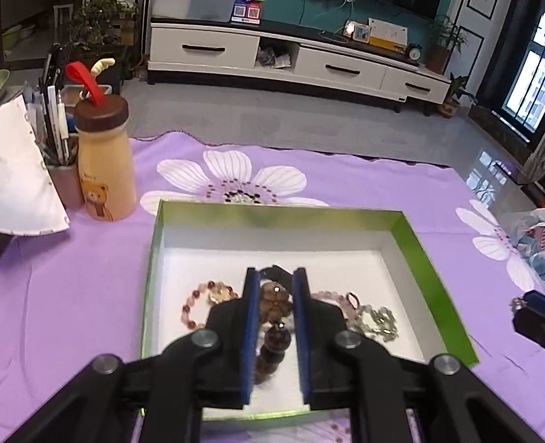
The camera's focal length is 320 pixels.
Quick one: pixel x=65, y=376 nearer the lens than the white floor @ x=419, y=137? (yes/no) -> Yes.
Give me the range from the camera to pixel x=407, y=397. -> About 6.8cm.
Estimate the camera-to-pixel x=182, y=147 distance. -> About 48.8cm.
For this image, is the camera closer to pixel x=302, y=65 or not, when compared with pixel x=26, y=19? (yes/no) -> Yes.
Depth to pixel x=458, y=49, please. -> About 198.3cm.
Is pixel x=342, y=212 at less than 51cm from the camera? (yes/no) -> Yes.
